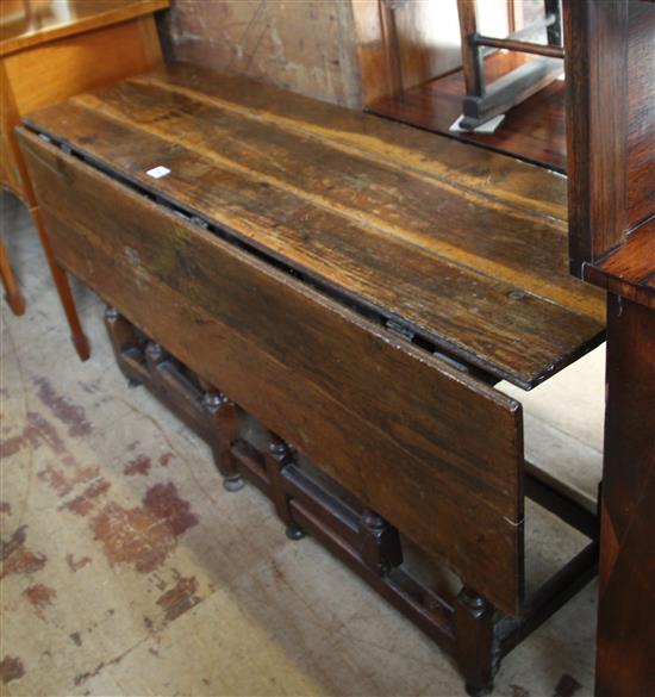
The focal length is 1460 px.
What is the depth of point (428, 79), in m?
3.79
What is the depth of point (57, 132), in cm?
384.2
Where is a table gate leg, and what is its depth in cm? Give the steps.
Location: (278, 484)
Opposite edges: (272, 436), (291, 539)
Apparent size = √((291 - 272)² + (539 - 436)²) = 105 px
Physical size ≈ 25.0 cm
Depth = focal length · physical size / apparent size = 1460 · 25.0 / 105 = 347.6 cm
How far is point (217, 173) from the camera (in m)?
3.45
